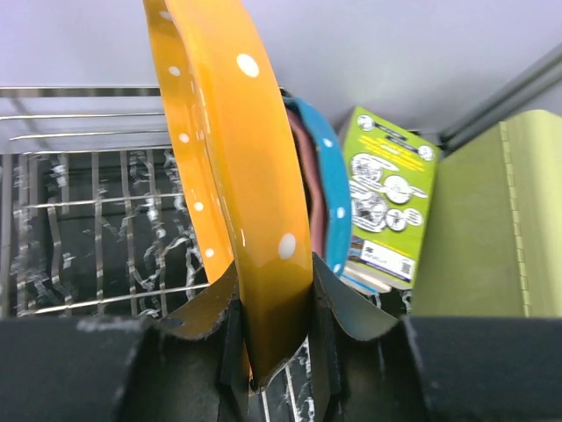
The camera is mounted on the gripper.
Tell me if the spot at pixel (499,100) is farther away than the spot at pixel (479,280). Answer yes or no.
yes
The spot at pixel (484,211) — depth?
36.1 cm
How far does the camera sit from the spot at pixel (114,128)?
38.0 cm
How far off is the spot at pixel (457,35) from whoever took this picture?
34.6 cm
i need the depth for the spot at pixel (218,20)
8.9 cm
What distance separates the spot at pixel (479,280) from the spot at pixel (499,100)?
28.1 cm
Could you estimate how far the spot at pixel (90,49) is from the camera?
27.2 cm
